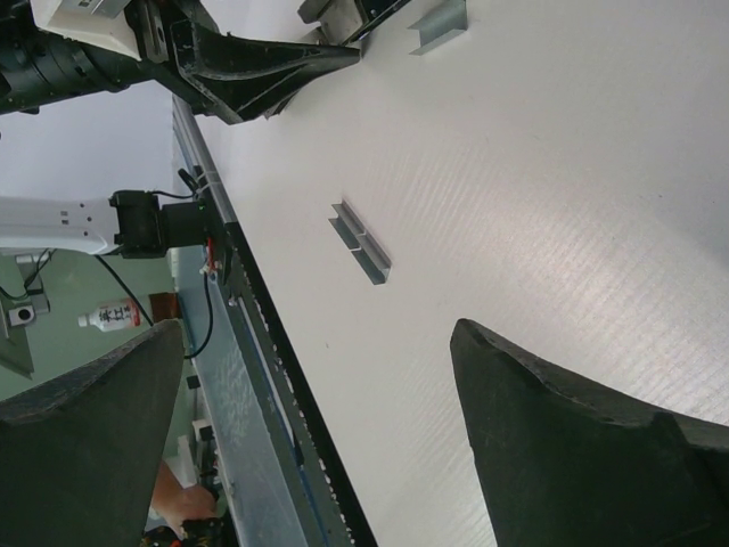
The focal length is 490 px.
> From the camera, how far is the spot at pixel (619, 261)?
17.0 cm.
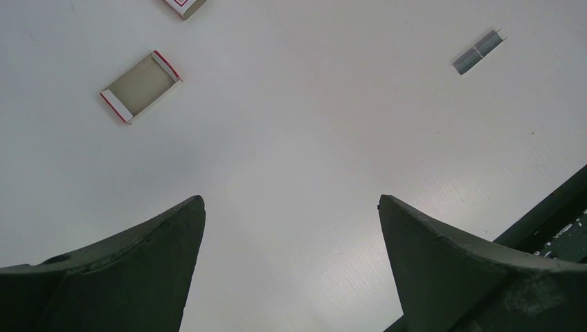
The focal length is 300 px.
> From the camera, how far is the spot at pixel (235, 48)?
30.8 cm.
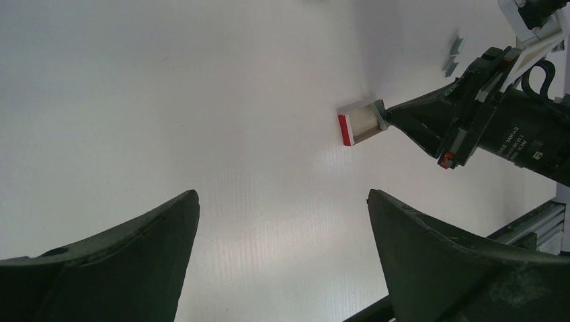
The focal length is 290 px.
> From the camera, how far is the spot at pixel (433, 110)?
28.1 cm.
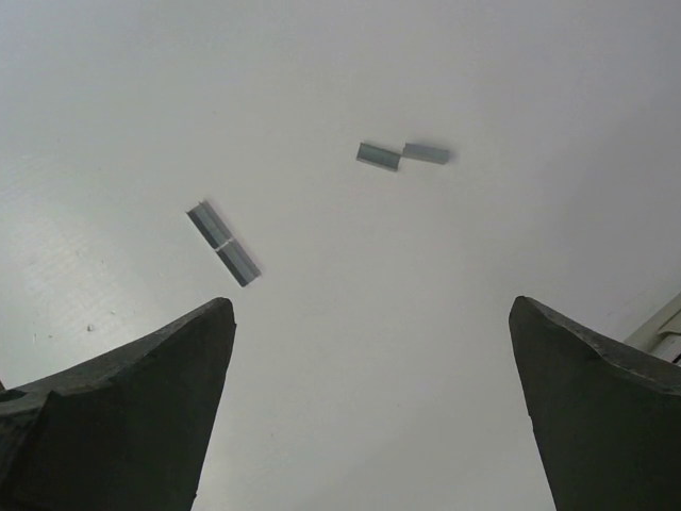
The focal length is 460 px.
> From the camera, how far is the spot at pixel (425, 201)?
35.6 cm.
